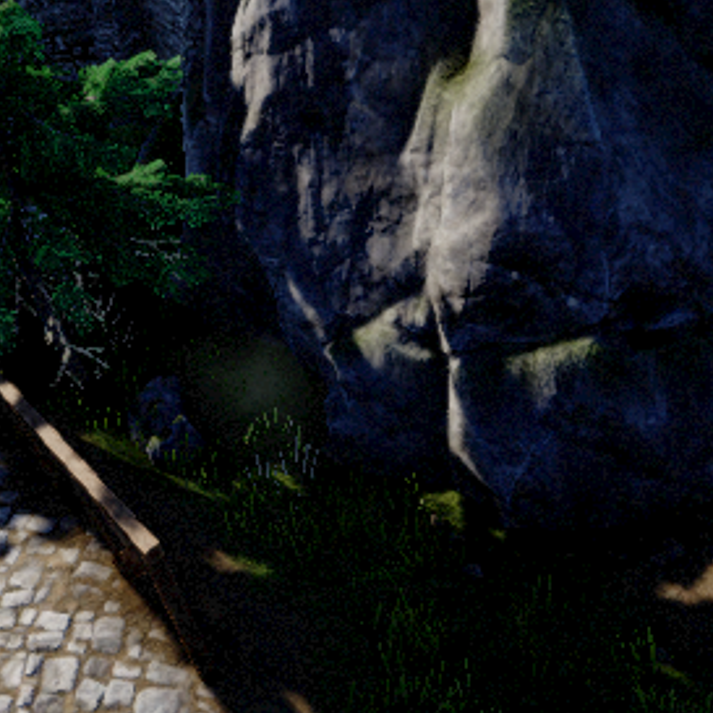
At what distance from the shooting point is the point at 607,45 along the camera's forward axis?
9171 millimetres

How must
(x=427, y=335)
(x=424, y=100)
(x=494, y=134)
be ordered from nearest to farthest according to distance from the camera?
1. (x=494, y=134)
2. (x=424, y=100)
3. (x=427, y=335)

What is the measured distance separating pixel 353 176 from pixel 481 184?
1996 millimetres

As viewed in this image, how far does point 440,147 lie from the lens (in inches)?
403

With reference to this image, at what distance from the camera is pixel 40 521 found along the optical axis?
32.8 feet

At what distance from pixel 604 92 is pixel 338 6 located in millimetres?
3595

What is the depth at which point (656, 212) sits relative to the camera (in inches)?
371

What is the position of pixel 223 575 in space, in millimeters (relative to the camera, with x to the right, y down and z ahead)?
(-1555, 2404, 9861)

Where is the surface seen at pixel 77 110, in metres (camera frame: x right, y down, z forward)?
(-3.51, -3.09, 9.83)

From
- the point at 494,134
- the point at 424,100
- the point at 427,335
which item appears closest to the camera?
the point at 494,134

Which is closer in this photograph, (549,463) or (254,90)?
(549,463)

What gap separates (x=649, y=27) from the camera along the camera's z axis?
9.38 meters

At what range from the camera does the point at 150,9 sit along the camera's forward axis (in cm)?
2059

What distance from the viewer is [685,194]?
375 inches

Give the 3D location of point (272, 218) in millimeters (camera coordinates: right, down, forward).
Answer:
(-1224, -2047, 11850)

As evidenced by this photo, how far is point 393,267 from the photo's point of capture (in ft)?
36.3

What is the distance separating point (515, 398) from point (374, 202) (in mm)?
3042

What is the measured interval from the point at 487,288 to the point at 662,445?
8.44 feet

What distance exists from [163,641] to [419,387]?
4.42 meters

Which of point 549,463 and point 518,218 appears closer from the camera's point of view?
point 518,218

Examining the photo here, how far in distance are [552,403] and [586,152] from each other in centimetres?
289

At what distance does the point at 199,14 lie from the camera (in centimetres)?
1472

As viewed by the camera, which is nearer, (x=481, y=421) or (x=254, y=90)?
(x=481, y=421)
